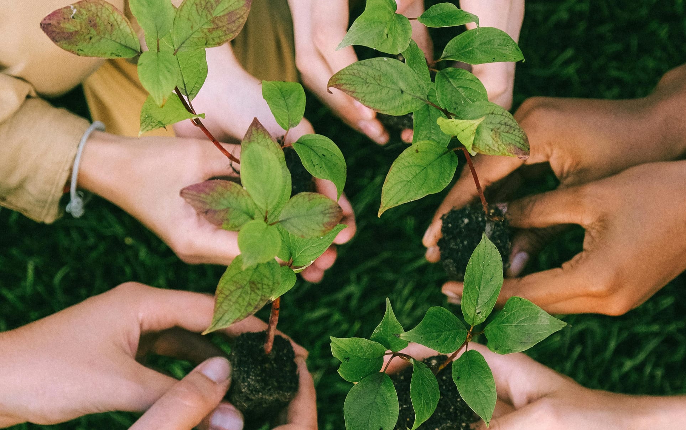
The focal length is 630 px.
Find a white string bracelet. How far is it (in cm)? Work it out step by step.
Pixel: (73, 193)
Opposite edges: (71, 215), (91, 124)
Size in the image = √((91 - 71)² + (215 - 124)²) = 93 px
Physical size ≈ 6.6 cm
Depth = focal length × physical size / size in the image = 630 × 6.6 / 93 = 44.7 cm
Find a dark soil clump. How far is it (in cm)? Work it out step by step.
Pixel: (471, 235)
Opposite edges: (440, 257), (503, 214)
Size in the image = √((503 - 440)² + (257 - 214)²) = 76 px
Physical size ≈ 4.8 cm
Depth = focal length × physical size / size in the image = 630 × 4.8 / 76 = 39.8 cm
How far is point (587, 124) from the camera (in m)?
0.416
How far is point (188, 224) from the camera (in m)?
0.414
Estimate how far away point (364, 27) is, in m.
0.279
